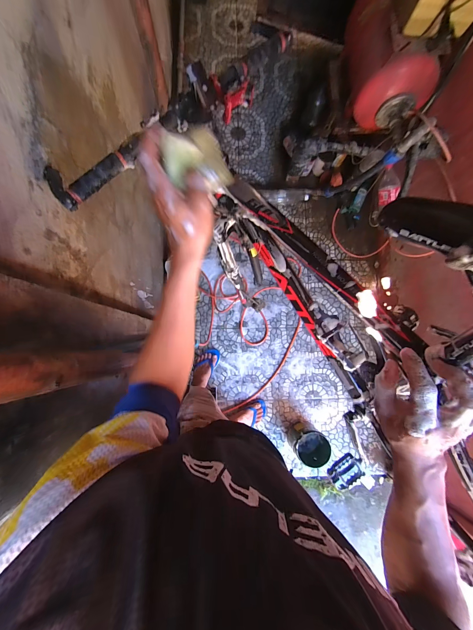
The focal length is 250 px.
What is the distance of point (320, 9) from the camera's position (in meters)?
1.473

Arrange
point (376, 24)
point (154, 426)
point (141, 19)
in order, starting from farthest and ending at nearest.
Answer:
1. point (376, 24)
2. point (141, 19)
3. point (154, 426)

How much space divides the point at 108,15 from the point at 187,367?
1026mm

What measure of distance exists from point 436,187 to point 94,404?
1463mm

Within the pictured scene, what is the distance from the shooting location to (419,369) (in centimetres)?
28.1

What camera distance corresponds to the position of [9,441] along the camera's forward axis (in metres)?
0.302

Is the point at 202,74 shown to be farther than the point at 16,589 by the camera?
Yes

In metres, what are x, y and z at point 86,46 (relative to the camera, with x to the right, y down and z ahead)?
(-0.366, -0.656, 0.617)

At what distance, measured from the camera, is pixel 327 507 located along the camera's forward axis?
140.6 cm

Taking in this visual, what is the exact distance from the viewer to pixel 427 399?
27.3 cm

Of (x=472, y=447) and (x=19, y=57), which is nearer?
(x=19, y=57)

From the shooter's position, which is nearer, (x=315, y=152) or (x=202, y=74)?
(x=202, y=74)

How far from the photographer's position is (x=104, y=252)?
28.75 inches

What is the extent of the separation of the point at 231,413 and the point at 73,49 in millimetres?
1483

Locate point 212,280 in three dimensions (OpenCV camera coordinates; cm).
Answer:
(-14.3, -20.4, 150.2)

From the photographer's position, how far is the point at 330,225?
1.566 m

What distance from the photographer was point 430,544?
12.89 inches

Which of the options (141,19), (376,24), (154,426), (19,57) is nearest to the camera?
(154,426)

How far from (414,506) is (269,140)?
185.8 centimetres

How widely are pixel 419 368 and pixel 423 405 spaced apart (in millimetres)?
39

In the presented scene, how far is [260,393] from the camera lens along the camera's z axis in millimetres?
1433

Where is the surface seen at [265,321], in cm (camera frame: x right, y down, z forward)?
(17.0, 4.0, 147.7)

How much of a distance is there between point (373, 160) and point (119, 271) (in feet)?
4.502
